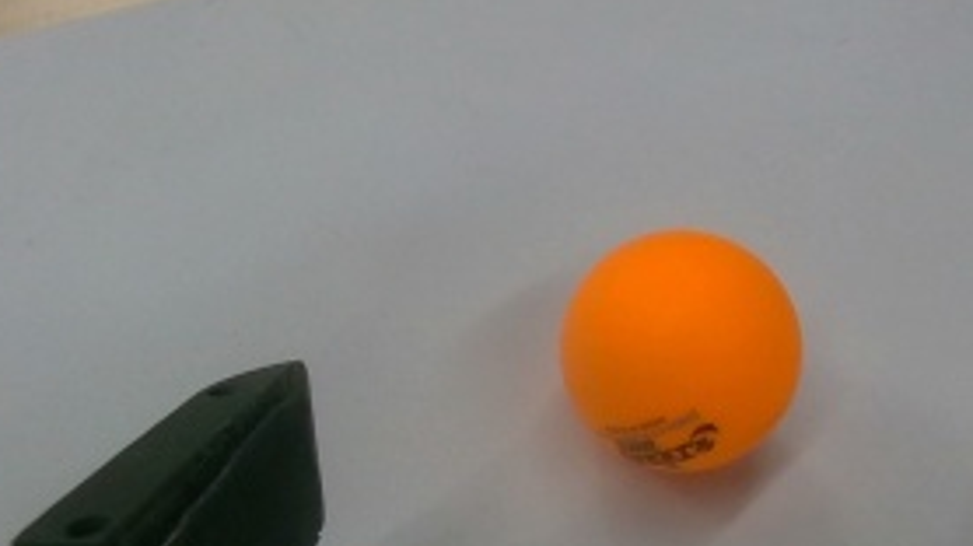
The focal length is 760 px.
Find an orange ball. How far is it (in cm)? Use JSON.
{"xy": [684, 344], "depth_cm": 11.1}
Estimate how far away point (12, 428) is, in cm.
12.8
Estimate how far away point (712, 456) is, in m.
0.12
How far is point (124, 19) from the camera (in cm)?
19.6
